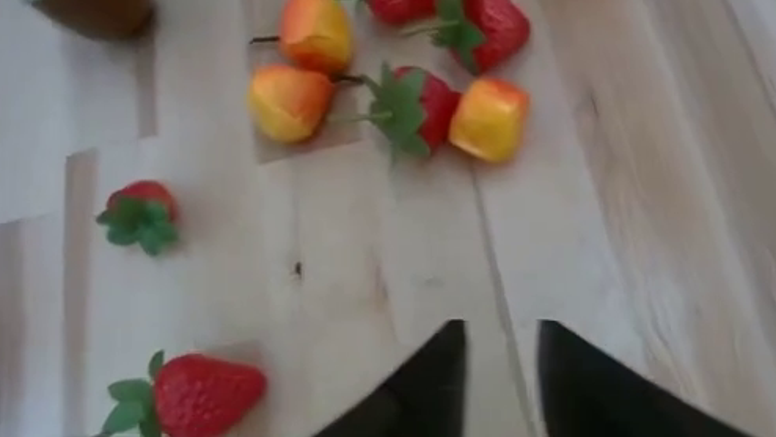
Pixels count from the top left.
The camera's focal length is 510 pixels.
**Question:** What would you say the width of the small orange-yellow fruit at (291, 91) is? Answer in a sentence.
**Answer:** I'd say 0.030 metres.

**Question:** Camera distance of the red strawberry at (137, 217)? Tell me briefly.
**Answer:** Depth: 0.196 metres.

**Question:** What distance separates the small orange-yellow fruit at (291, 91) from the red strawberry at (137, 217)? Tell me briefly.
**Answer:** 0.077 metres or so.

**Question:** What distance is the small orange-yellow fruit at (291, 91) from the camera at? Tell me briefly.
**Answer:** Depth: 0.196 metres.

